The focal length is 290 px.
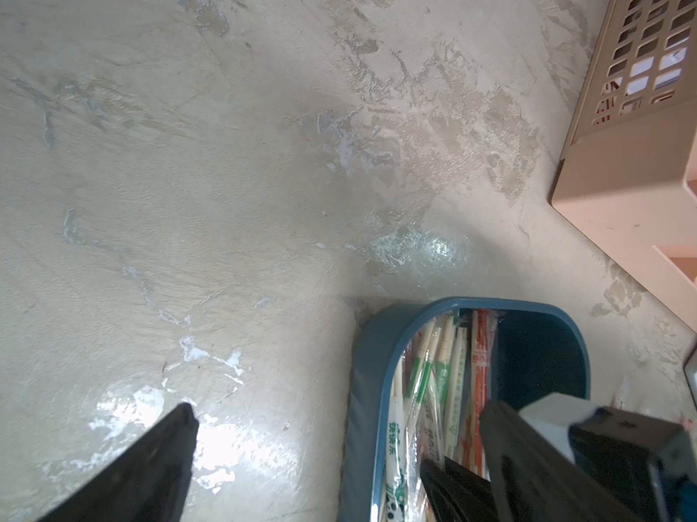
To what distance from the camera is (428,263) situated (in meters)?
0.236

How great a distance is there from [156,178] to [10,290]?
85 mm

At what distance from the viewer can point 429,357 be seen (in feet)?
0.715

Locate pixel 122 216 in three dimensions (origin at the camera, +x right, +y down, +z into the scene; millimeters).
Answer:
(-126, -24, 162)

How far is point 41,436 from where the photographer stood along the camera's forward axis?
149mm

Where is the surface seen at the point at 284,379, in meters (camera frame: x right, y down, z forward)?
(-0.042, 0.073, 0.193)

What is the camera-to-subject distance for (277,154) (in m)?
0.194

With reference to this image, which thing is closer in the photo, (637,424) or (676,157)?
(637,424)

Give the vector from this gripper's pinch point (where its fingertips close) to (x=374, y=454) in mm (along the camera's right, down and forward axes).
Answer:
(14, 44, 56)

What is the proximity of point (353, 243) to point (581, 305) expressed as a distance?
25.8 cm

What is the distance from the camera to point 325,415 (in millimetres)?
203

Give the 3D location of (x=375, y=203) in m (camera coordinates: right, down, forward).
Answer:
(0.020, -0.041, 0.220)

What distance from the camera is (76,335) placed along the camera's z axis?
154 millimetres

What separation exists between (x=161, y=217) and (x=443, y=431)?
0.772ft

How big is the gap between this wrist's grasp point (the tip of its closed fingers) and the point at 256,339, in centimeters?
10.8

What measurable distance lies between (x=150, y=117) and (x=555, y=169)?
343mm

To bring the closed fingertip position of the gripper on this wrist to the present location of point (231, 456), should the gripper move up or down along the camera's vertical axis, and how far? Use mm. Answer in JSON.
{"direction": "down", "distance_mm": 64}

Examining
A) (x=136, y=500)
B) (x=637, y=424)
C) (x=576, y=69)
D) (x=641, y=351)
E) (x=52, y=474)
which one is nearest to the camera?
(x=136, y=500)

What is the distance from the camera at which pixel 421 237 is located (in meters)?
0.234

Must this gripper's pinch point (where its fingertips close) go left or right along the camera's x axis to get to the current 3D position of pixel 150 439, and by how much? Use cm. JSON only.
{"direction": "left", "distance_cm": 5.0}

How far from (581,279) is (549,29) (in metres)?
0.240

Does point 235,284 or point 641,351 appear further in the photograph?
point 641,351

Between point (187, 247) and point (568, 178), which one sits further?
point (568, 178)

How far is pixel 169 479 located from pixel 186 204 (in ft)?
0.448

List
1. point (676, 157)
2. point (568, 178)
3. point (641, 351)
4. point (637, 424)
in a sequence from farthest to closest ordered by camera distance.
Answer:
point (641, 351) > point (568, 178) > point (676, 157) > point (637, 424)

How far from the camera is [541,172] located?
0.283 meters

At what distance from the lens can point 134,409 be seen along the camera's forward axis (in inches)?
6.44
